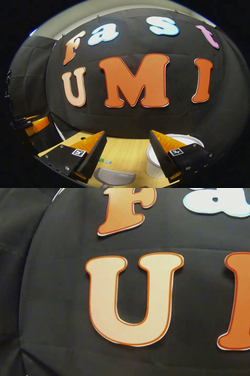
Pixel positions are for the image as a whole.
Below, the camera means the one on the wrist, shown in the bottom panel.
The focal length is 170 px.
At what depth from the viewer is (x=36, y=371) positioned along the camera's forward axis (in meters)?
0.535

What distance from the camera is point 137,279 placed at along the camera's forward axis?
49.3 centimetres

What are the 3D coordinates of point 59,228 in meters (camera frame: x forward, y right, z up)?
(0.663, -0.291, 0.268)

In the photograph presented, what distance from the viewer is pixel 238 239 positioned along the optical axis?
15.86 inches

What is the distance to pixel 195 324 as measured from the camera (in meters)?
0.416

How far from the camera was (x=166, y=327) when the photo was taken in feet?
1.435

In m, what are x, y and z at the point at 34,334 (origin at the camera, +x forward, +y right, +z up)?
(0.563, -0.364, -0.200)

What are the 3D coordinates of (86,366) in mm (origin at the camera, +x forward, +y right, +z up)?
(513, -152, -317)

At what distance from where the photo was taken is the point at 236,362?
1.134ft

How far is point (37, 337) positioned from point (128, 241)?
0.505m

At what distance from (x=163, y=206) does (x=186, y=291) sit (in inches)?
13.28

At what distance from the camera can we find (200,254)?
43.4cm

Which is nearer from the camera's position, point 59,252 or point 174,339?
point 174,339

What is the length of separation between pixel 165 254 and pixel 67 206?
556 millimetres

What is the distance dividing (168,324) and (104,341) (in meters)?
0.212

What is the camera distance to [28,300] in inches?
23.56

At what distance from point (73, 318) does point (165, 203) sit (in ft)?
1.758

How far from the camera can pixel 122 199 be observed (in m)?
0.594

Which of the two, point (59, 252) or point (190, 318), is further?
point (59, 252)

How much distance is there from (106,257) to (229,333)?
1.461 ft
